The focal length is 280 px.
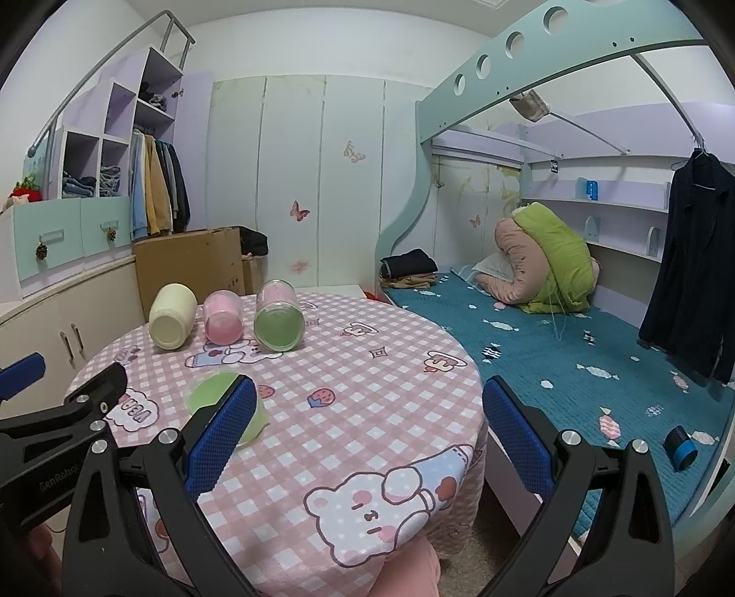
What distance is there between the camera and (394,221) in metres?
1.82

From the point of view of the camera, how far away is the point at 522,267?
4.277 ft

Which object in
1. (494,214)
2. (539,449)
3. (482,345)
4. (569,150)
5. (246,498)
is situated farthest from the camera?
(494,214)

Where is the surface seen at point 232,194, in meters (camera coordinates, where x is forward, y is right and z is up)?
(1.572, -0.857, 0.663)

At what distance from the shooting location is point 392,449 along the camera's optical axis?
0.661 ft

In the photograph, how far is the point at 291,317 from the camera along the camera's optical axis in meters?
0.35

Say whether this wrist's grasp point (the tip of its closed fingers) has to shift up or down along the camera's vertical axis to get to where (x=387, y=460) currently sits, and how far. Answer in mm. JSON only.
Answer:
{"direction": "down", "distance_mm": 86}

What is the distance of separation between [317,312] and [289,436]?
303 millimetres

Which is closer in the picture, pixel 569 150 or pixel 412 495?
pixel 412 495

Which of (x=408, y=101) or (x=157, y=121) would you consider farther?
(x=408, y=101)

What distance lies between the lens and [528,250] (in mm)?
1303

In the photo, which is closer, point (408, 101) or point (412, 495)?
point (412, 495)

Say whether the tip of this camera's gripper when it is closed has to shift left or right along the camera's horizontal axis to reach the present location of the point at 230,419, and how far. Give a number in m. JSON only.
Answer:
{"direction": "left", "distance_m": 0.050}

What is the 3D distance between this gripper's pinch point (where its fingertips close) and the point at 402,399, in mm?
153

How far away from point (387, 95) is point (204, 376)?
1.95m

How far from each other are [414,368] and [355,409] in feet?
0.32

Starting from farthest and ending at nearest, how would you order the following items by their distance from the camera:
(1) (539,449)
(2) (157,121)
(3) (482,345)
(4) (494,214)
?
1. (4) (494,214)
2. (2) (157,121)
3. (3) (482,345)
4. (1) (539,449)

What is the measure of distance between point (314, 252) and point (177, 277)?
945 mm

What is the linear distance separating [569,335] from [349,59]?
2.09 meters

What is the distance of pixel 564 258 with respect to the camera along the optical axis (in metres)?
1.18

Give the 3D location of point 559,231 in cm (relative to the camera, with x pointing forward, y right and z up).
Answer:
(125.9, 104.2, 36.8)

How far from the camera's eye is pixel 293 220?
5.602 feet

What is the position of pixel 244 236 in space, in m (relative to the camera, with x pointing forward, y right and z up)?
(1.441, -0.683, 0.344)

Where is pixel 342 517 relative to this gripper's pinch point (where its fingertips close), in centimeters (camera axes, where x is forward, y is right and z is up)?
(1.1, -1.7, -10.1)

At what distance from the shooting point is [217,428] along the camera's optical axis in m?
0.07

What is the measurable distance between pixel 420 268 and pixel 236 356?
142.3 cm

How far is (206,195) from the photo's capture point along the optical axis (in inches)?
60.32
